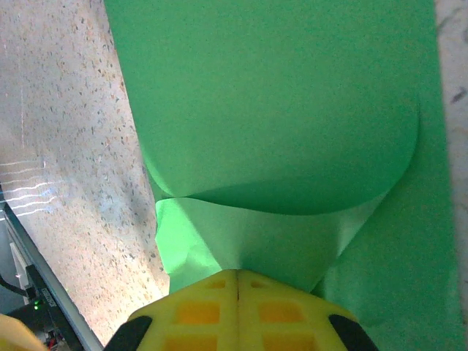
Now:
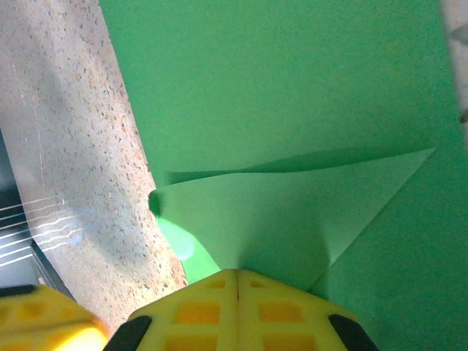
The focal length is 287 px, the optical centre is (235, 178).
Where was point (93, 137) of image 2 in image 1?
[85, 96]
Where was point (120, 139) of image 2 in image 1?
[117, 99]
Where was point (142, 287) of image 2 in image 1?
[126, 256]
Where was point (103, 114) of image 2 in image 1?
[100, 71]
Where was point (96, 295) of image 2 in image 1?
[73, 263]
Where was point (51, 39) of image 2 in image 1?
out of view
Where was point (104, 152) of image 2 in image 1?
[98, 112]
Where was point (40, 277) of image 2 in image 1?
[12, 242]
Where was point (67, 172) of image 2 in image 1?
[52, 132]
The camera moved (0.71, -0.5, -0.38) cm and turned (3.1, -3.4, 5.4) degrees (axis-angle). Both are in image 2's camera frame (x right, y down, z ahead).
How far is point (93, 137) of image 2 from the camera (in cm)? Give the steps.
In image 1: (85, 96)
Lens distortion: small
Without the rotation = (85, 96) rotated by (-3.1, 3.4, -5.4) degrees = (102, 128)
Parallax in x = 102 − 93 = 9 px, too small to triangulate
Depth by eye ≈ 16.4 cm
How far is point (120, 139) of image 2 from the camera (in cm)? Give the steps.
In image 1: (117, 99)
Lens distortion: small
Without the rotation = (117, 99) rotated by (-3.1, 3.4, -5.4) degrees = (132, 127)
Parallax in x = 132 − 120 = 12 px
Pixels from centre = 132 − 235 = -103 px
Depth = (focal length × move right − pixels from centre × move ahead) ÷ parallax = (287 × 0.71 − (-103) × (-0.38)) ÷ 12 = (203.77 − 39.14) ÷ 12 = 164.63 ÷ 12 = 13.7 cm
